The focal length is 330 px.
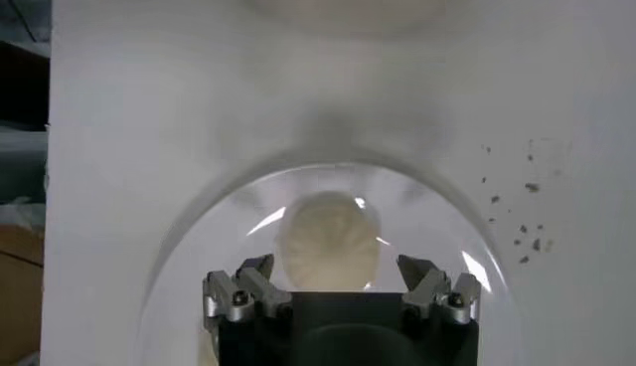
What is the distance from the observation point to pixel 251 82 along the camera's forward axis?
30.8 centimetres

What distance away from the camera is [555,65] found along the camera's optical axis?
1.114 ft

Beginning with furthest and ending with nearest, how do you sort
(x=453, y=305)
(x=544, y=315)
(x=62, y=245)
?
(x=544, y=315) → (x=62, y=245) → (x=453, y=305)

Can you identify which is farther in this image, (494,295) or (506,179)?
(506,179)

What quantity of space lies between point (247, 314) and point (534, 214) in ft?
0.99

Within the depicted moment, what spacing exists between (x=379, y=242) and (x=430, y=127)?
12.3 centimetres

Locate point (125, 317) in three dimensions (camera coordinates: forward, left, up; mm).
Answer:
(280, 168, -112)

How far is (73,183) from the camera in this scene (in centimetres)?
28.6

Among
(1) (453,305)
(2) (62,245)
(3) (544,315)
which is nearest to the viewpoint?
(1) (453,305)

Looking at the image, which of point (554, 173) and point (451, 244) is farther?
point (554, 173)

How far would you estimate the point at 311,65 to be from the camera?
31.4 cm

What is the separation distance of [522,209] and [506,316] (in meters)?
0.10

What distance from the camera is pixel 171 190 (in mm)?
293

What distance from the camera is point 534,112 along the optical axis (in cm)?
33.3

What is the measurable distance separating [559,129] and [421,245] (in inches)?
7.61

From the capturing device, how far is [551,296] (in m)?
0.32

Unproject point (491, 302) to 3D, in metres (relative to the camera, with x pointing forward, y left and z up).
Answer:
(0.291, -0.151, -0.103)

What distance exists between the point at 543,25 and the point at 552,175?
0.518 feet

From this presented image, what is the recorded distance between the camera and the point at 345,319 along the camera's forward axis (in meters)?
0.15

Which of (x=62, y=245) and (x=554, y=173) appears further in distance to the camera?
(x=554, y=173)

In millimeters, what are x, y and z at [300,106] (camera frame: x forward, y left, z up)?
(310, 20, 75)

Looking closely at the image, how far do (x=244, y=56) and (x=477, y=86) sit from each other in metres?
0.23

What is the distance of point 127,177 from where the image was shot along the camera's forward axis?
291mm
